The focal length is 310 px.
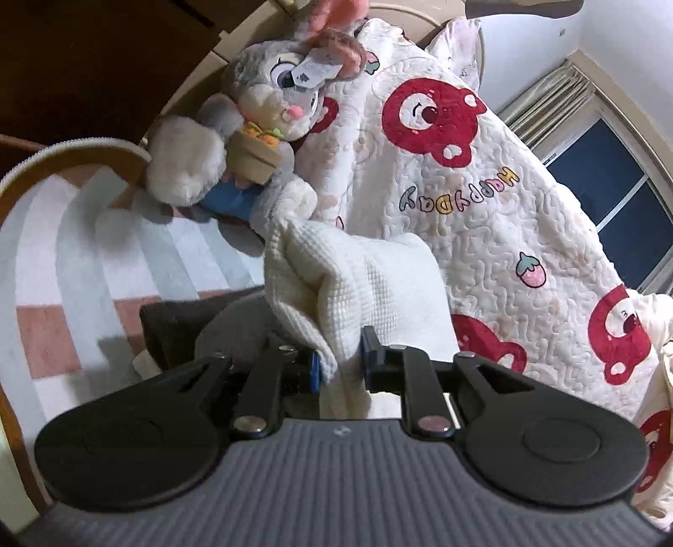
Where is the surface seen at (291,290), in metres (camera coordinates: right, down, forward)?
(-0.019, 0.011, 0.123)

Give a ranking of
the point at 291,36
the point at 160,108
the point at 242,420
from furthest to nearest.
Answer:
the point at 291,36
the point at 160,108
the point at 242,420

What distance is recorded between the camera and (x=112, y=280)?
28.3 centimetres

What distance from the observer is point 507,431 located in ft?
0.179

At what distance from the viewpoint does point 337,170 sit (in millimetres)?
586

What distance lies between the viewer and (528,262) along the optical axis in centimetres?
50.8

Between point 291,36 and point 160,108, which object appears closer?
point 160,108

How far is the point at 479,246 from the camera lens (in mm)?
532

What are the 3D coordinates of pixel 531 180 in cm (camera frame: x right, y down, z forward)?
(38.6, -16.4, 53.5)

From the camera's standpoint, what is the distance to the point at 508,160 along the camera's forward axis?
1.806 ft

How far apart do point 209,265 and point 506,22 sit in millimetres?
1745

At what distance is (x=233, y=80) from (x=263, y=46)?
7.8cm

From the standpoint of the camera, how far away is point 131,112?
0.791 ft

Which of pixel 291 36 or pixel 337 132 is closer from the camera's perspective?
pixel 291 36

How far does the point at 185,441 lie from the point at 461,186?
591 millimetres

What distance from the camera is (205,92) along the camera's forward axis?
1.607ft

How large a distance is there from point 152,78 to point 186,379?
290 mm

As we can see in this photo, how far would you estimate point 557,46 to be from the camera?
1.519 meters

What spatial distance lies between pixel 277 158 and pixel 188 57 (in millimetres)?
224

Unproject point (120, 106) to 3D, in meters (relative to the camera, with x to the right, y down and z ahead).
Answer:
(-0.214, -0.152, 0.226)

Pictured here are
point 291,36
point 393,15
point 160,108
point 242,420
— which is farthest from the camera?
point 393,15

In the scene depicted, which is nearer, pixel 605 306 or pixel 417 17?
pixel 605 306

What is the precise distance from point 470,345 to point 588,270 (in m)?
0.294
